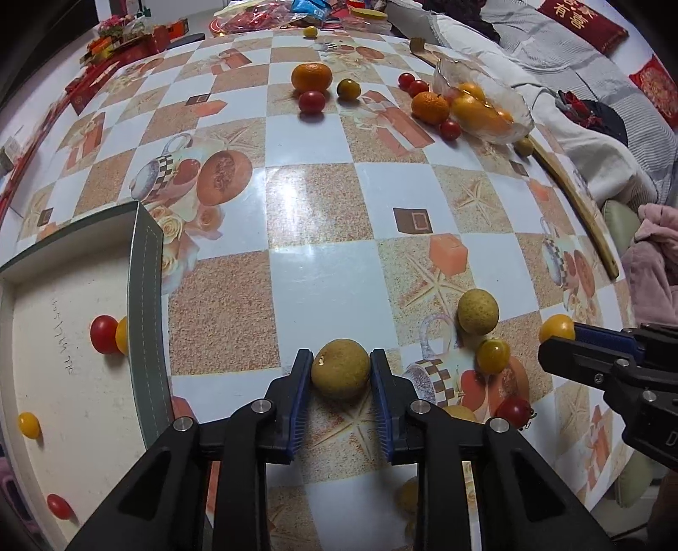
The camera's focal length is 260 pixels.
> Estimate depth: the box seen at [146, 305].
[A] 42 cm
[B] 21 cm
[C] 83 cm
[D] 11 cm
[D]
> Check whether the distance from the camera to the table seen at [309, 237] is below 20 cm.
[A] Yes
[B] No
[A]
> Report the depth value at the tan longan seen at [341, 368].
[A] 10 cm
[B] 4 cm
[C] 6 cm
[A]
> Please compute the straight-line distance between the table seen at [309, 237] and the tan longan seen at [341, 368].
[A] 5 cm
[B] 8 cm
[B]
> Where along the depth axis is the surface at [551, 326], counting from the camera?
[A] 10 cm
[B] 19 cm
[A]
> Any idea how far the surface at [551, 326] is from the box seen at [146, 305]?
[A] 37 cm
[B] 21 cm
[C] 67 cm
[D] 12 cm
[B]
> Determine the distance from the surface at [527, 314] to the surface at [426, 105].
[A] 20 cm
[B] 10 cm
[A]
> Does the surface at [426, 105] fall at a range of less than 40 cm from the camera?
[A] Yes
[B] No
[A]
